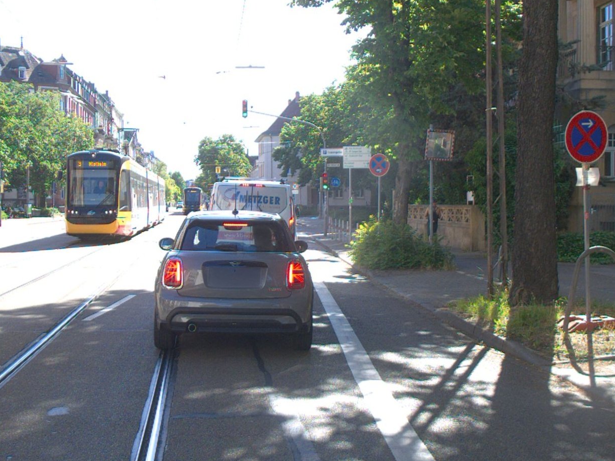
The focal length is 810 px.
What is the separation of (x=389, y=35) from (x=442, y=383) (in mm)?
13463

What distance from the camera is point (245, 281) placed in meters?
8.31

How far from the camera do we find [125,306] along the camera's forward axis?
12.1 m

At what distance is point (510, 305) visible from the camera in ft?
36.9

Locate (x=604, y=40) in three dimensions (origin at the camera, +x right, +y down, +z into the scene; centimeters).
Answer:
(1152, -704, 3239)

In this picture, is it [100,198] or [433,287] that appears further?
[100,198]

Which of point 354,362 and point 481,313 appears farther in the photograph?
point 481,313

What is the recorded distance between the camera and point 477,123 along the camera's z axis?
27.0 metres

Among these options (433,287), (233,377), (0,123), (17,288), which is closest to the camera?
(233,377)

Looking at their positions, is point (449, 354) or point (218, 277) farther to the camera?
point (449, 354)

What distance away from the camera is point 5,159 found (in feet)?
199

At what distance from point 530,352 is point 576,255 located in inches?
527

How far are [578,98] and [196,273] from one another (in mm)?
22556

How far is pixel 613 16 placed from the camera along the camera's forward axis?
29.5 meters

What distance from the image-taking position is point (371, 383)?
24.0 feet

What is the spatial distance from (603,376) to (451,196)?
80.1 ft

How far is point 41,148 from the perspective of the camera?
2978 inches

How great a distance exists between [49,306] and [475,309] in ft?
20.4

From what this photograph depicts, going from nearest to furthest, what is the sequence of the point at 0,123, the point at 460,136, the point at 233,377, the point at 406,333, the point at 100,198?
the point at 233,377
the point at 406,333
the point at 460,136
the point at 100,198
the point at 0,123

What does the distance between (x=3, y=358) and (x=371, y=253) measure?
13618 mm

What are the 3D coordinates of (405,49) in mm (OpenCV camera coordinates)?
(2433, -4318, 20424)

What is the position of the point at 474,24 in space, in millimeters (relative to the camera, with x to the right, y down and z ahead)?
(4264, -5019, 21075)

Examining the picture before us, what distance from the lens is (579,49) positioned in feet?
91.7
